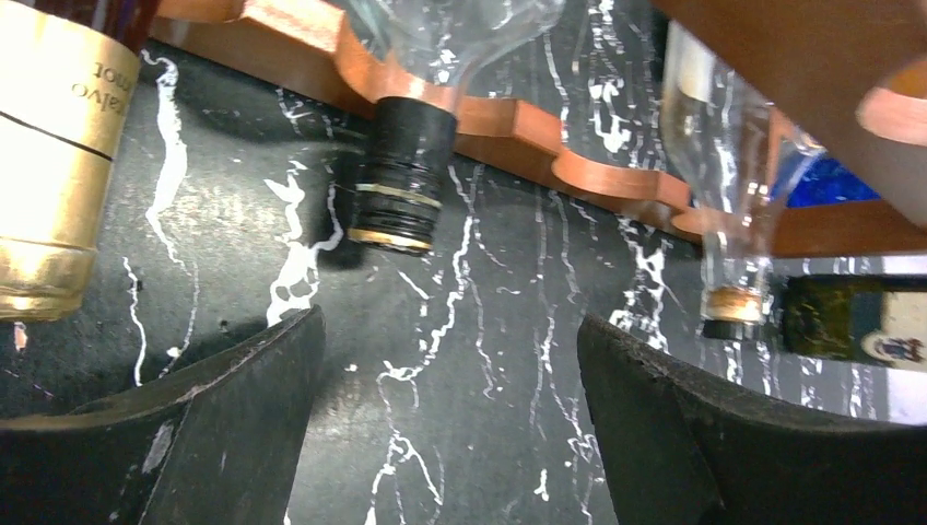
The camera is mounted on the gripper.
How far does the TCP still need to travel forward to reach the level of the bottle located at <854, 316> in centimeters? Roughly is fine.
Around 12 centimeters forward.
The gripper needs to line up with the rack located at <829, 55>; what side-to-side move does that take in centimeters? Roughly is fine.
From here, 9 centimeters to the right.
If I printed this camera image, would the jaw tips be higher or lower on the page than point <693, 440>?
In the camera image, the jaw tips appear higher than point <693, 440>.
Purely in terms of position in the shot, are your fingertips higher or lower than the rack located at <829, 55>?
The fingertips are lower in the shot.
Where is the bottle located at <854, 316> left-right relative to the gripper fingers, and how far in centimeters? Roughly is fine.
It comes to 31 centimeters to the right.
